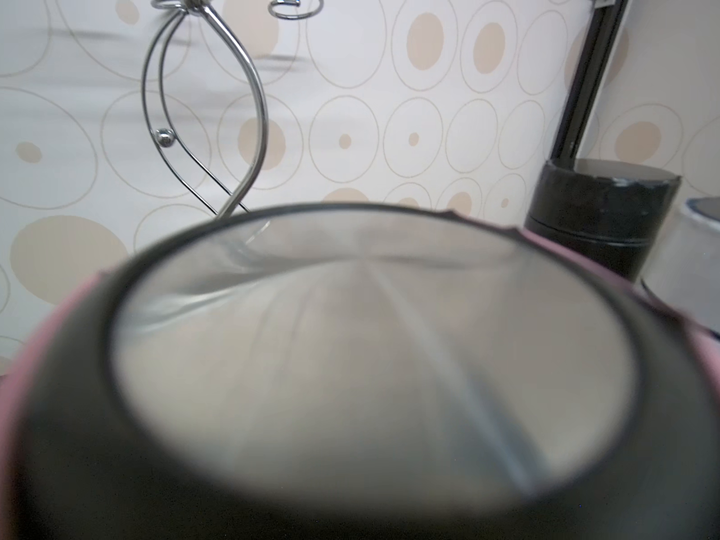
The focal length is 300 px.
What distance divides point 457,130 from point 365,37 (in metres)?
0.193

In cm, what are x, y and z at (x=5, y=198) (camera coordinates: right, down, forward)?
(-34.9, -6.6, 27.9)

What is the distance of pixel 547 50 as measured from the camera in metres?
0.486

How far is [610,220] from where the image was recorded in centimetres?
16.0

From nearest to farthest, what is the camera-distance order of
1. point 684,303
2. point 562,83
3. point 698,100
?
point 684,303, point 698,100, point 562,83

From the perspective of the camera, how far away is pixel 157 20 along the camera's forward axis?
0.914ft

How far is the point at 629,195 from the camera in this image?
0.502 ft

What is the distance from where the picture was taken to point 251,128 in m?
0.355

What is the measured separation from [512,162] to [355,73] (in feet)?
1.094

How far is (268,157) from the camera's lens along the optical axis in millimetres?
376

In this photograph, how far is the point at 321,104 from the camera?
1.238 feet

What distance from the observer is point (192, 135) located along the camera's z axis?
0.330m

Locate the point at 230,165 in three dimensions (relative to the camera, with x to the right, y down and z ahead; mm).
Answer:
(-159, -119, 360)

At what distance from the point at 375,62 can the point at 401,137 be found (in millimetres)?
97

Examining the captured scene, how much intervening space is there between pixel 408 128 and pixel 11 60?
1.379ft

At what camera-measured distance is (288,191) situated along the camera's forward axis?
1.324ft

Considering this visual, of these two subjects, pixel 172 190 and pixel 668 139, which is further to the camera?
pixel 668 139

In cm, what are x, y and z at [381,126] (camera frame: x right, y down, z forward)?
(2.9, -18.8, 42.2)

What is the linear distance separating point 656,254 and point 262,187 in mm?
372

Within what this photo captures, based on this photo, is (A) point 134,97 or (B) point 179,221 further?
(B) point 179,221

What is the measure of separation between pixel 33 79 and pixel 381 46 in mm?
358

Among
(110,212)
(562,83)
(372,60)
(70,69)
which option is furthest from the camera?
(562,83)

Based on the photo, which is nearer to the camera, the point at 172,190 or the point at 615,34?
the point at 172,190
